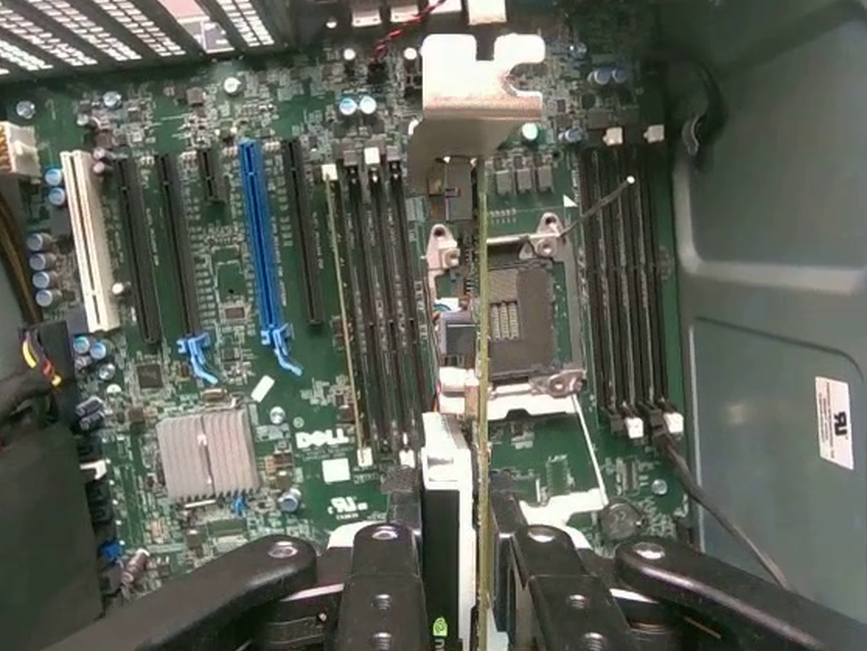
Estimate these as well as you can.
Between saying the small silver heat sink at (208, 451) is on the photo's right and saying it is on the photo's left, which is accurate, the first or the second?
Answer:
the second
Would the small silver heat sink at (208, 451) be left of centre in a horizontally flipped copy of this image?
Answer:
no
